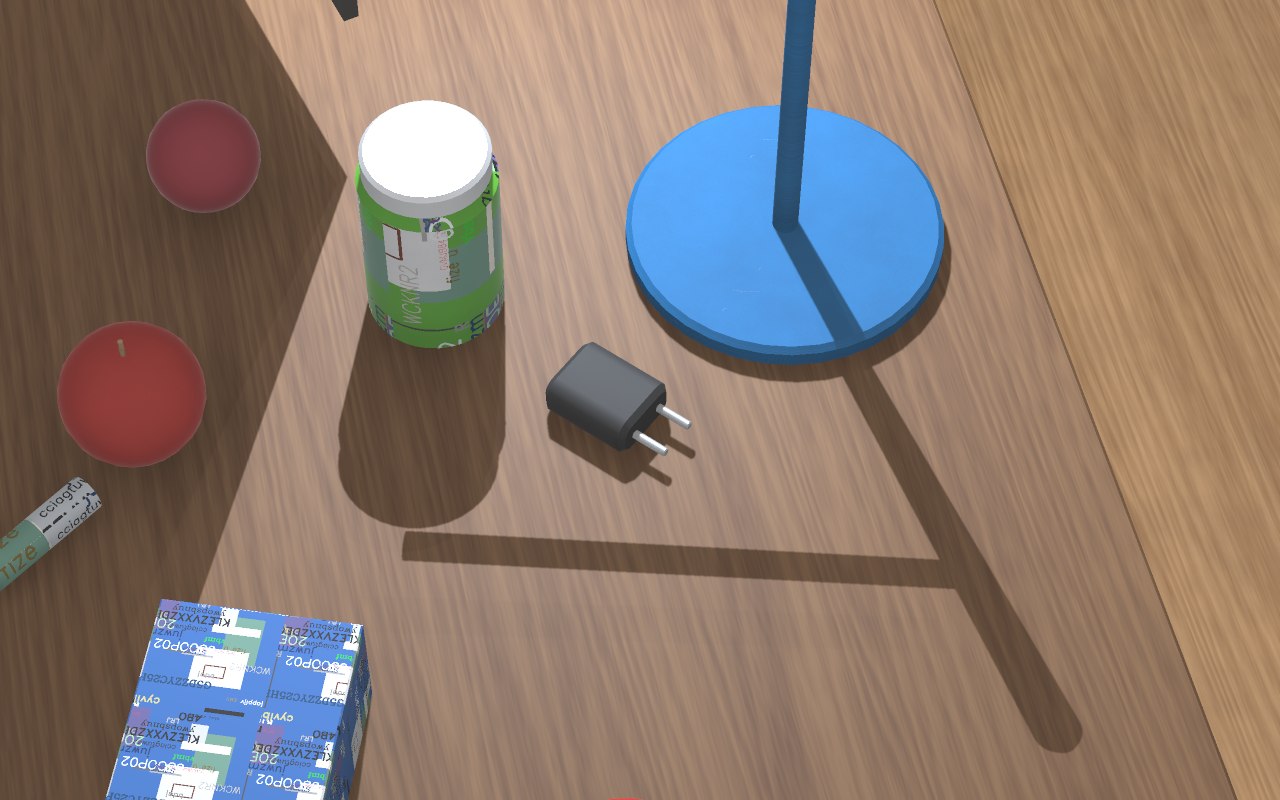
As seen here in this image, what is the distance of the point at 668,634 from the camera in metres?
1.375

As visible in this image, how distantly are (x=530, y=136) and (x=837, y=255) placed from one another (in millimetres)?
178

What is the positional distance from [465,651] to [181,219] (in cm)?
29.3

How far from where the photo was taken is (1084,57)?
2.613m

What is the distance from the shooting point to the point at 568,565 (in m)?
1.396

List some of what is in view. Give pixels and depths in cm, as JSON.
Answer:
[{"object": "battery", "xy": [45, 528], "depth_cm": 138.5}, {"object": "jar", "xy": [430, 224], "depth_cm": 138.5}]

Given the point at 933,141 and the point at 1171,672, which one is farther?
the point at 933,141

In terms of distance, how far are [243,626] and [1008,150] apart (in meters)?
1.374

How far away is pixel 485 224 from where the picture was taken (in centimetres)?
140.4

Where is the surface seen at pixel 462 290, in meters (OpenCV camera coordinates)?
(-0.084, -0.052, 1.428)

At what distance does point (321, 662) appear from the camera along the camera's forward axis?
1.295m

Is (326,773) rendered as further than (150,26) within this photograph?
No

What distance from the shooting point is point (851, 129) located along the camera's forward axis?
1531mm

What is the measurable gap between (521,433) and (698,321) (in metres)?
0.103

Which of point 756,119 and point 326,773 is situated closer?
point 326,773

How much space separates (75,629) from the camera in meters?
1.374

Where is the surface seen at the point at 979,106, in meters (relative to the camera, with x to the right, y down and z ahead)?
(0.292, -0.252, 2.580)

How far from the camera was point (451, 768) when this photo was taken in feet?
4.377
